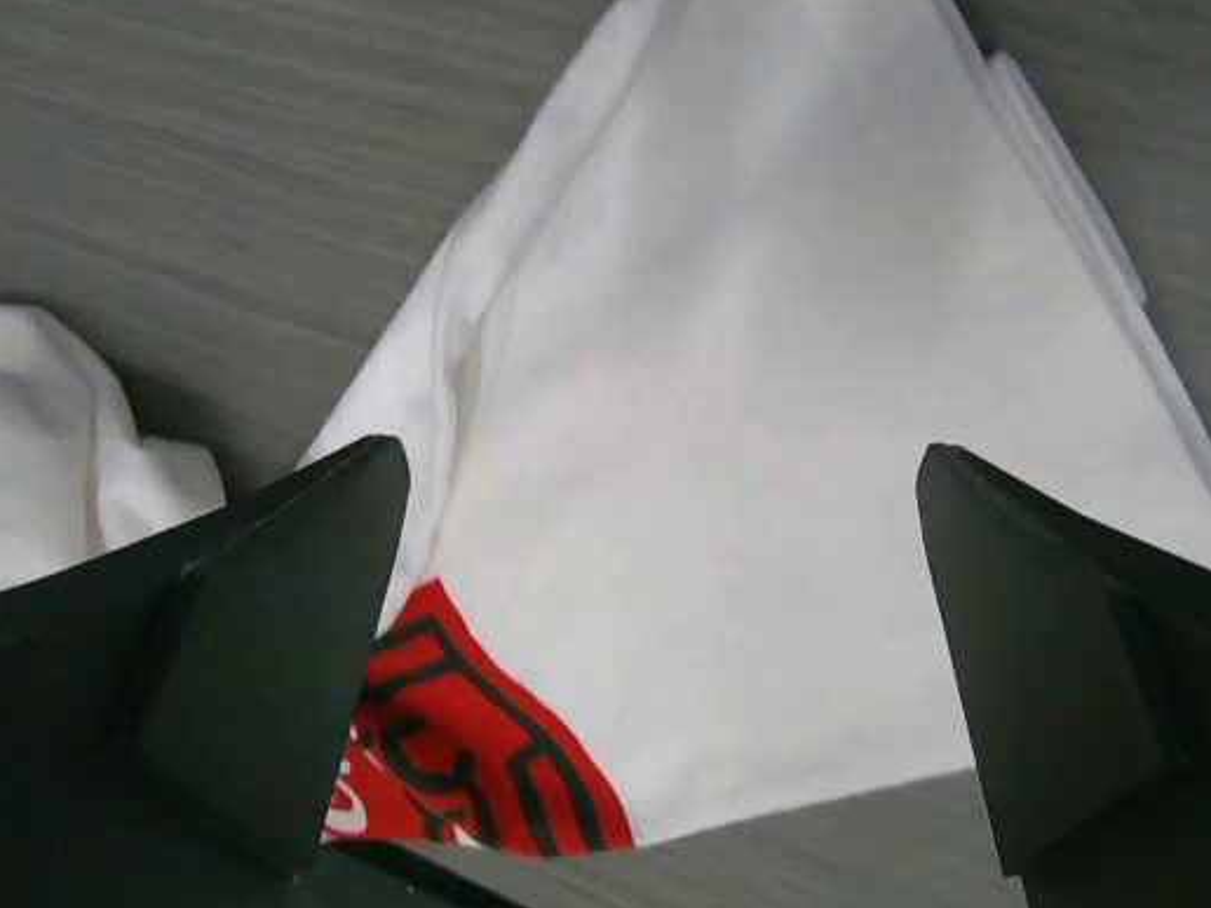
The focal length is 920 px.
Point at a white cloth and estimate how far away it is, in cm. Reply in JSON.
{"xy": [792, 245], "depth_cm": 23.9}
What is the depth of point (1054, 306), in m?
0.223
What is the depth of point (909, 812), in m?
0.291
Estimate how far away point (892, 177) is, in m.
0.225
